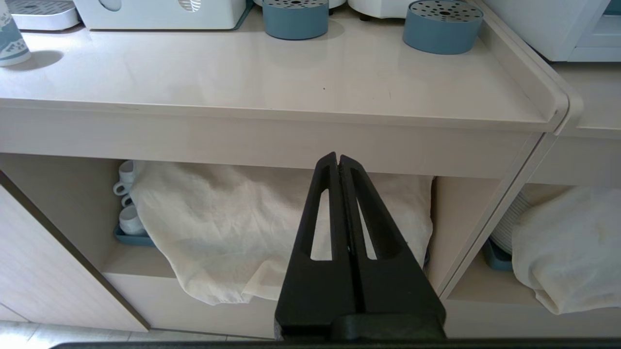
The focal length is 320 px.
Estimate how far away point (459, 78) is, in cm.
45.0
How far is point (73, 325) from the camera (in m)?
1.046
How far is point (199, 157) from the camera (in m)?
0.463
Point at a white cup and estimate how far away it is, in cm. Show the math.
Position in the image: (130, 223)
Edge pixels: (124, 208), (135, 235)
Size in the image = √((135 − 124)² + (235 − 208)²) = 29 px
Real size ≈ 7.3 cm
Distance from the camera = focal length × real size ÷ size in the image = 320 × 7.3 ÷ 29 = 80.6 cm
